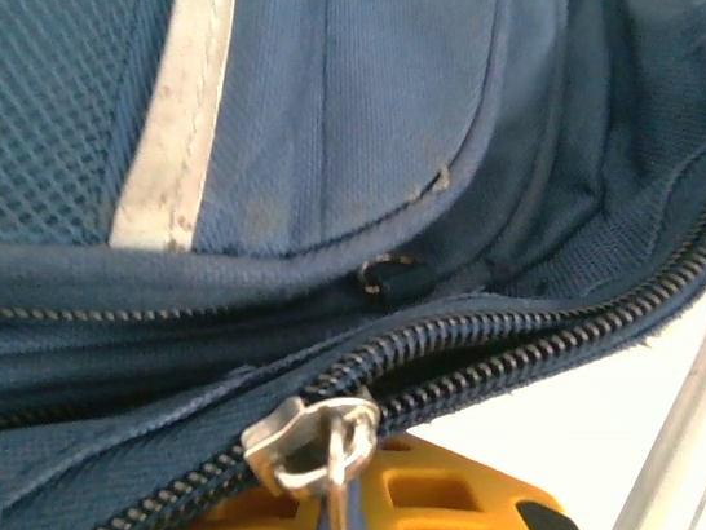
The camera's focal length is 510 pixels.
The segment joining pixel <371, 503> and the metal slider at pixel <296, 433> has a length of 1.4cm.
Pixel <124, 110> and the metal slider at pixel <296, 433> differ in depth, and the closer of them is the metal slider at pixel <296, 433>.
The distance from pixel <489, 367> to pixel <109, 154> is 7.0cm.
The camera sees pixel <455, 316> at a depth of 7.4cm.
In this image, the depth of pixel <489, 367> is roughly 7.3cm.
distance from pixel <542, 345> to pixel <371, 362> is roughly 2.8cm
